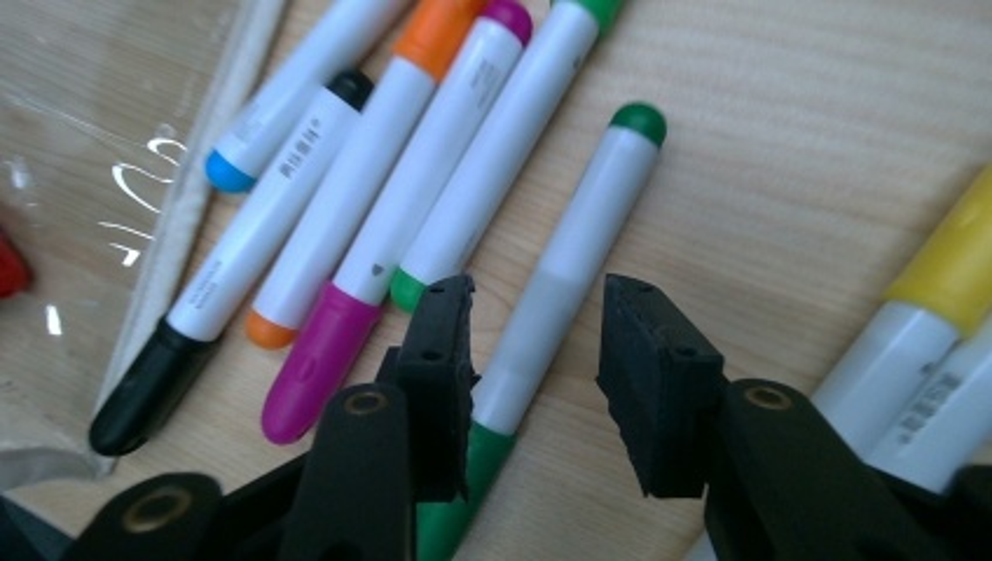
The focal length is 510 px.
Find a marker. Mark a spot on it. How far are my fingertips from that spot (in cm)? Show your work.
Where the fingertips would meet: at (535, 310), depth: about 11.2 cm
Marker: at (625, 157), depth: about 12.4 cm
Ahead = object depth - fingertip depth = 12.4 - 11.2 = 1.2 cm
Right of the fingertips: about 2.3 cm
Down from the fingertips: about -3.7 cm
Total distance = sqrt(ahead^2 + right^2 + down^2) = sqrt(1.2^2 + 2.3^2 + (-3.7)^2) = 4.5 cm
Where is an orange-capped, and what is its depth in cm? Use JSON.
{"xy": [424, 40], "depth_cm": 13.5}
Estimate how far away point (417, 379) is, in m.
0.07
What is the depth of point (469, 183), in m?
0.13
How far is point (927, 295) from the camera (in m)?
0.11
